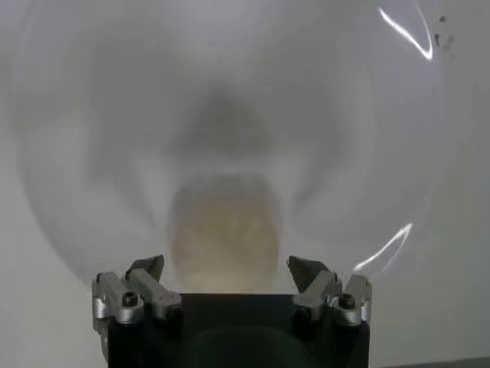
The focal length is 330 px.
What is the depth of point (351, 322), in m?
0.146
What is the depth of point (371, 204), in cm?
27.7
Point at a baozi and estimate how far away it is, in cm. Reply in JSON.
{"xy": [223, 235], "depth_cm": 26.6}
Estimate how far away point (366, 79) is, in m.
0.260
